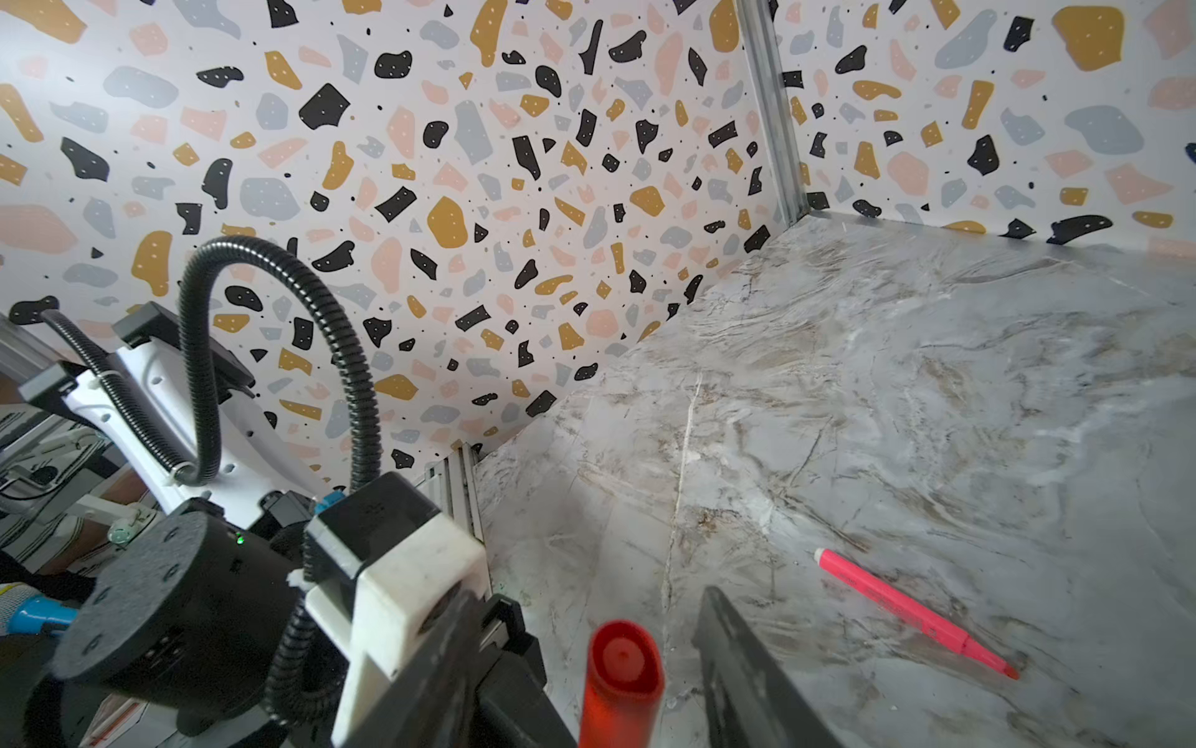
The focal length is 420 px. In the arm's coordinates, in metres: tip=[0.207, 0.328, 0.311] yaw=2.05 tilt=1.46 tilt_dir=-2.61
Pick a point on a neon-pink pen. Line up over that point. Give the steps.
Neon-pink pen: pixel (912, 613)
Going straight down, the gripper lands: below the picture
Offset right in the picture ~ 0.115 m
Offset up in the picture ~ 0.102 m
Picture right, in the arm's axes = (cos(yaw), sin(yaw)) = (cos(2.05), sin(2.05)) = (-0.461, 0.887)
Picture up, in the arm's axes = (-sin(yaw), cos(yaw)) = (-0.887, -0.461)
Move = offset right * picture right + offset up * picture up = 0.115 * (-0.461, 0.887) + 0.102 * (-0.887, -0.461) = (-0.143, 0.055) m
Target = tip + move = (0.207, 0.328) + (-0.143, 0.055) = (0.064, 0.383) m
Distance to move = sqrt((-0.143)**2 + 0.055**2) = 0.153 m
Already lined up (within 0.02 m)? 0.153 >= 0.02, so no
